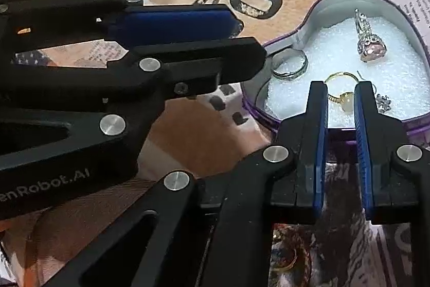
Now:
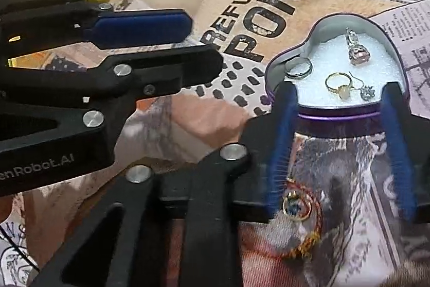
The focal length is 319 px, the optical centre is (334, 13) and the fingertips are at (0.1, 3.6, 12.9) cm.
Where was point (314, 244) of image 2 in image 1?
out of view
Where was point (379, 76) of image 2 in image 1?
[398, 78]
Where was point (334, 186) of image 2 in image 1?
[329, 228]
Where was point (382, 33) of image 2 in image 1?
[403, 17]
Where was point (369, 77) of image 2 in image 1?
[384, 80]
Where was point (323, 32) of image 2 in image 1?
[325, 15]
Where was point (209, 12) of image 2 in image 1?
out of view
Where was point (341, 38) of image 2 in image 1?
[349, 23]
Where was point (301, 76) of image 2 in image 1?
[291, 75]
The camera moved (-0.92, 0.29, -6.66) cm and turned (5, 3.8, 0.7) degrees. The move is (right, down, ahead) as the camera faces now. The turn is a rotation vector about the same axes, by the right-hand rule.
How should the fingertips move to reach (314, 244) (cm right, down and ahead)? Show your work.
Same point in image 1: out of view, so can't triangulate
Estimated depth ≈ 15.6 cm
Right of the camera ≈ -1.2 cm
Down from the camera ≈ 13.9 cm
From the fingertips = (right, down, depth) − fingertips = (-1.2, 13.9, 15.6) − (0.1, 3.6, 12.9) = (-1.3, 10.3, 2.7) cm
Between the fingers? no
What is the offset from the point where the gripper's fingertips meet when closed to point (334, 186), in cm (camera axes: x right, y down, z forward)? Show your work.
Same point in image 1: (329, 228)
Lens distortion: too large to triangulate
Estimated depth ≈ 18.5 cm
Right of the camera ≈ 0.0 cm
Down from the camera ≈ 11.1 cm
From the fingertips = (right, down, depth) − fingertips = (0.0, 11.1, 18.5) − (0.1, 3.6, 12.9) = (-0.1, 7.5, 5.6) cm
Between the fingers? no
